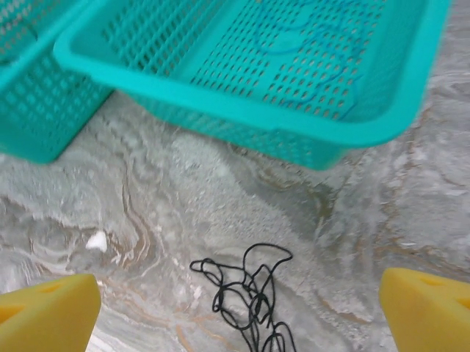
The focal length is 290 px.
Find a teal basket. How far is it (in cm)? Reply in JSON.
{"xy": [301, 82], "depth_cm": 29.8}
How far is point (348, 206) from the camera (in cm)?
23.0
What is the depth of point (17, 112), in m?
0.24
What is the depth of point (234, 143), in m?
0.27
